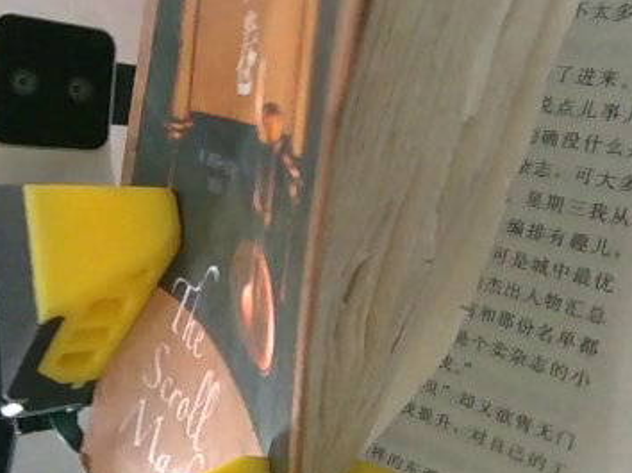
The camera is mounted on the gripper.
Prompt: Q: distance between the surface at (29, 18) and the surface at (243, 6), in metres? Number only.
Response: 0.120

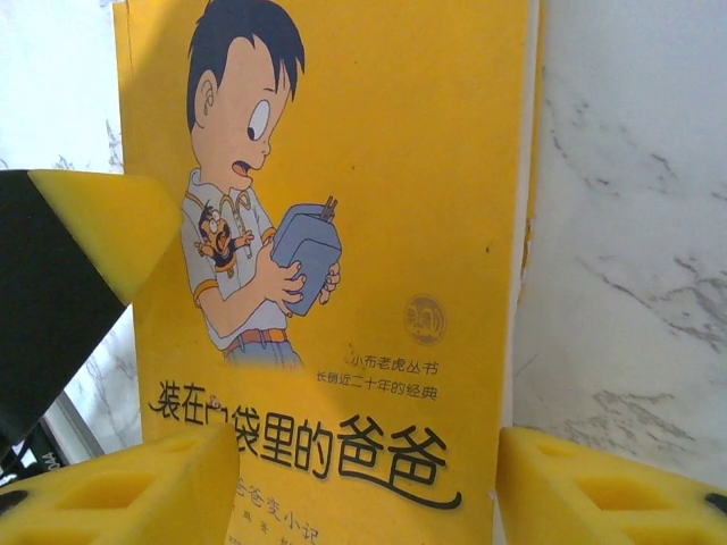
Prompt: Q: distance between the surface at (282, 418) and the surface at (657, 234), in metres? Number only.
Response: 0.100

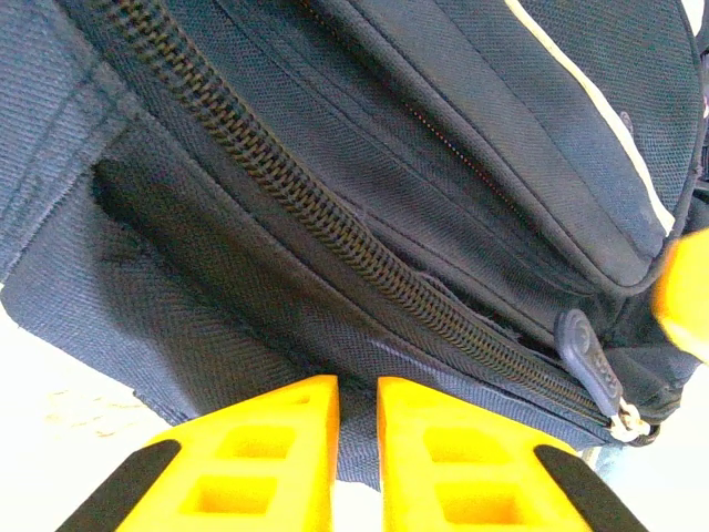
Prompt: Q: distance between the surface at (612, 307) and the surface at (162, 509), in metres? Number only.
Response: 0.164

